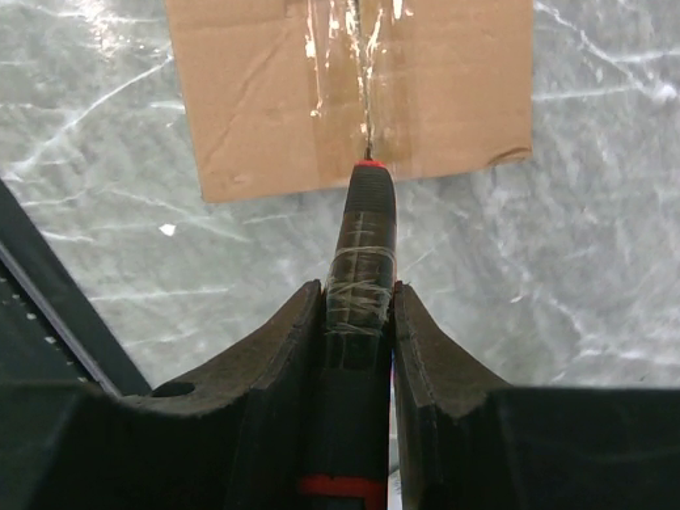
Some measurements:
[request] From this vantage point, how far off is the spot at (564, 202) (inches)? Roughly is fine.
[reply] 15 inches
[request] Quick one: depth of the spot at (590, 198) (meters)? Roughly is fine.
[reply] 0.38 meters
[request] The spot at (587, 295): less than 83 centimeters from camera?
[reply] yes
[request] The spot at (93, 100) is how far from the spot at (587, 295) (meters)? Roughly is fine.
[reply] 0.38 meters
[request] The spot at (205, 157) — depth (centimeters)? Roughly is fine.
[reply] 23 centimeters
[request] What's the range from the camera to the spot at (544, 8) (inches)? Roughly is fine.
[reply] 13 inches
